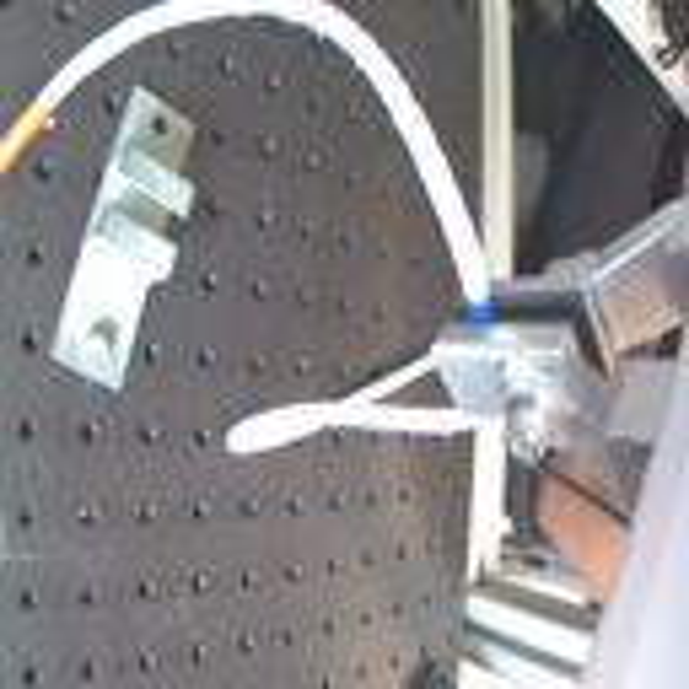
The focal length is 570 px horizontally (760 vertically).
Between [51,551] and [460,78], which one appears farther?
[460,78]

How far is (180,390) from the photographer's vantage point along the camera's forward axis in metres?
0.233

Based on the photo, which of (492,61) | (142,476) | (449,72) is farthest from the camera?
(492,61)

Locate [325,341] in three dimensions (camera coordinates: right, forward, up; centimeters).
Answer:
(-0.7, 28.2, 0.1)

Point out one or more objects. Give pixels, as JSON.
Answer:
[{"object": "cable", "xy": [406, 121]}]

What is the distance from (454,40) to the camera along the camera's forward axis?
34.3 cm

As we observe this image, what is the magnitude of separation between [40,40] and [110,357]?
0.328 ft

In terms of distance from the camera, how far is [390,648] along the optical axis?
0.311 meters

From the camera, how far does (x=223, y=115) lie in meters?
0.244

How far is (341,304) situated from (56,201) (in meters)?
0.146

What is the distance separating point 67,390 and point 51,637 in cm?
7.5

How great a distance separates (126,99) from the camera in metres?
0.216

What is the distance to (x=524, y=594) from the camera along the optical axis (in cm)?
34.1

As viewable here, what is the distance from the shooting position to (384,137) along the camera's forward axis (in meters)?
0.305

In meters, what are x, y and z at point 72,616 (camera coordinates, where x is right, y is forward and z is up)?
(-0.107, 0.202, -0.083)

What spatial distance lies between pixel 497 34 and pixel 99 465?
0.345 m

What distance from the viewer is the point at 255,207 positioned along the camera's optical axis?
256 millimetres

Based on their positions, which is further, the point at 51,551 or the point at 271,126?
the point at 271,126
